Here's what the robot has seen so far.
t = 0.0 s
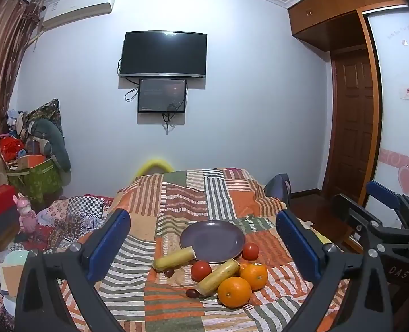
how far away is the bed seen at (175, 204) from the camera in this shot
65.5 cm
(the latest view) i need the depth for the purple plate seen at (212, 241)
49.0 cm
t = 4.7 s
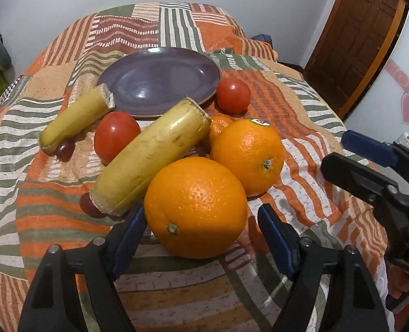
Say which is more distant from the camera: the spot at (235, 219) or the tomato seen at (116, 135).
the tomato seen at (116, 135)
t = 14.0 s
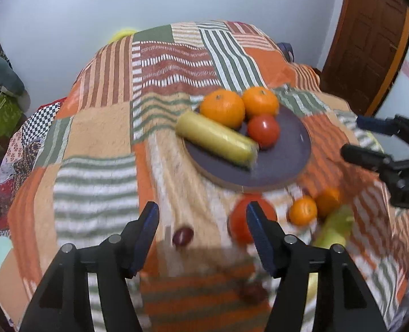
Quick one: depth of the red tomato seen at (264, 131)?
21.9 cm
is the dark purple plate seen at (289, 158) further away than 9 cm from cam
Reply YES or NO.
YES
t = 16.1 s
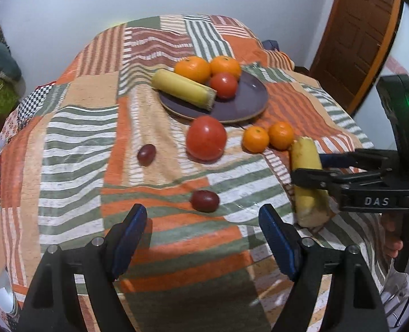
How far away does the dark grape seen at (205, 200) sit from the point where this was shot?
15.8 cm
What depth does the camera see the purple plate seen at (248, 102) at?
27.6 cm
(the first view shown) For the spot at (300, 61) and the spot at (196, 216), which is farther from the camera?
the spot at (300, 61)
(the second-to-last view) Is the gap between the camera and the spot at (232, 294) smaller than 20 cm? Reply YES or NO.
YES
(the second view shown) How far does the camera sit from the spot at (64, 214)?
10.5 cm
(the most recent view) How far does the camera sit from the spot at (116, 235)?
7.7 cm
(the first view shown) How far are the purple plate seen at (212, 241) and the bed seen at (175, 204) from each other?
22.8 cm
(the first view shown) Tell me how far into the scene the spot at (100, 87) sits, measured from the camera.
120.3 cm
